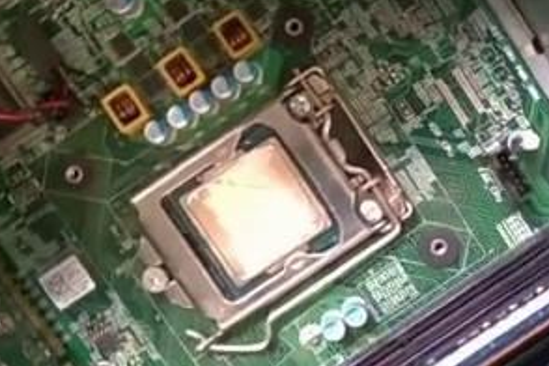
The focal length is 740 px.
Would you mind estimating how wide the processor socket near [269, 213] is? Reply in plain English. That'd be about 6.7cm.
